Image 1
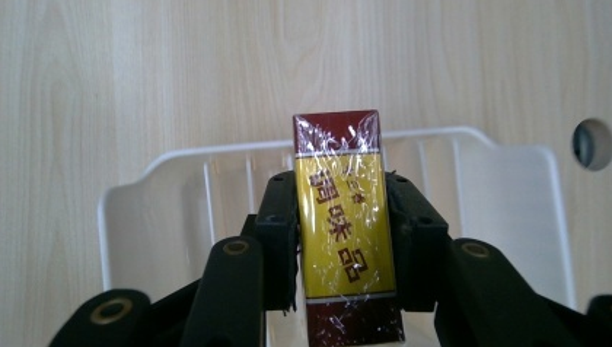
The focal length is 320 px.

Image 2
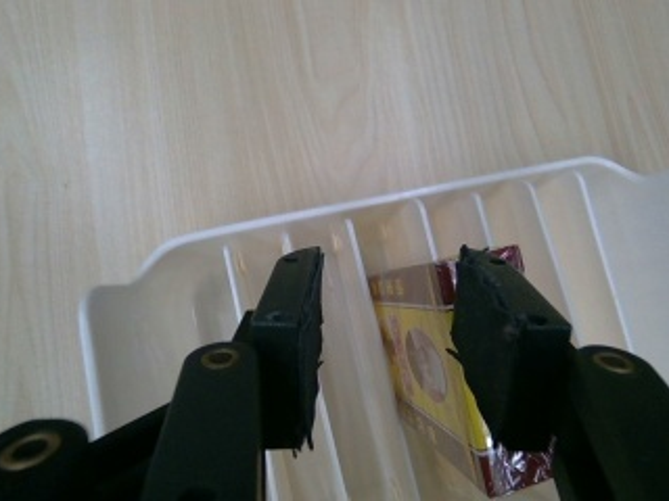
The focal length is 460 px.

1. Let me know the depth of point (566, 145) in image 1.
Its depth is about 28.8 cm.
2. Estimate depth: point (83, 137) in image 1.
Roughly 21.7 cm from the viewpoint.
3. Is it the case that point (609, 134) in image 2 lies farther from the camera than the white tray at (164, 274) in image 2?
Yep
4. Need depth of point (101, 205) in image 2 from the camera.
It's 23.0 cm away.
